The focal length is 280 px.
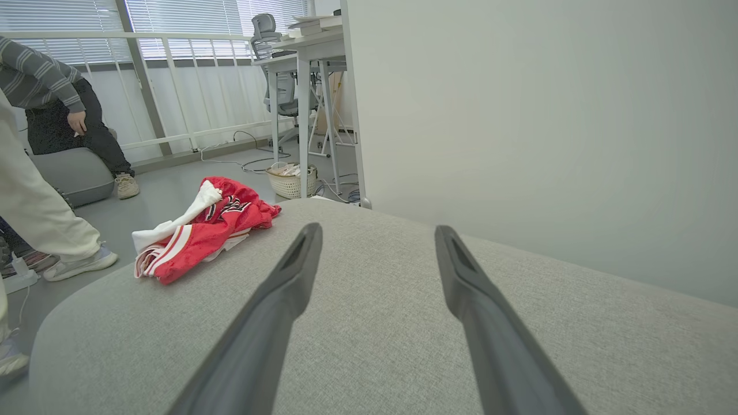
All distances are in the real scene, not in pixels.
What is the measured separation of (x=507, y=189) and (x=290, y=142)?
9.369ft

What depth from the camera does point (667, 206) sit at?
41.6 centimetres

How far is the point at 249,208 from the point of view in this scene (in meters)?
0.477

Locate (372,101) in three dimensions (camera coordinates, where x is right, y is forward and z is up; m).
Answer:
(0.011, 0.760, 0.285)

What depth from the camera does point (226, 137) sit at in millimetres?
2932

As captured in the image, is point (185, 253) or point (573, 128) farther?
point (573, 128)

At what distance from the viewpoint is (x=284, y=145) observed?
9.894ft

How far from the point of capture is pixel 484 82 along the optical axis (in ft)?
1.774

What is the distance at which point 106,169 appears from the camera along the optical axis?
1.961m

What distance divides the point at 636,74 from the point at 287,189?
1.488 m

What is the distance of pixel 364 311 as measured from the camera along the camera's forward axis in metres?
0.299

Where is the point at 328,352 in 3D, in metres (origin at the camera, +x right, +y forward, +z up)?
(-0.037, 0.260, -0.134)

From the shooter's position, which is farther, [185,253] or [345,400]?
[185,253]

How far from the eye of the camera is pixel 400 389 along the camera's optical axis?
221 millimetres

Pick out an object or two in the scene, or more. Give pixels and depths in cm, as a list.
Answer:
- garment [199,230]: 41.4 cm

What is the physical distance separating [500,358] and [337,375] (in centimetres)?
21.6

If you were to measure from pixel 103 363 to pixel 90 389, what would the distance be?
0.090 feet
